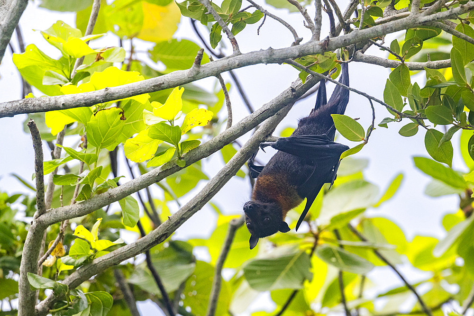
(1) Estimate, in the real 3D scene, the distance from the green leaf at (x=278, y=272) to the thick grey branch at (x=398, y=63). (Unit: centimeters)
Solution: around 52.1 cm
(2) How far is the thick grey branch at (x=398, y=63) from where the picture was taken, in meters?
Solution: around 0.751 m
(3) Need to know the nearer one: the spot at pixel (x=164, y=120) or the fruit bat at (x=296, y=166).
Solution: the spot at pixel (x=164, y=120)
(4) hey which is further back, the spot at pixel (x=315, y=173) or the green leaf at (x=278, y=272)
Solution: the green leaf at (x=278, y=272)
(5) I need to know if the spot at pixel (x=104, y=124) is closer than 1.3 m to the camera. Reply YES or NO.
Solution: YES
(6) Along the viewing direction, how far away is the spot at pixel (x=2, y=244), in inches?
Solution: around 38.6 in
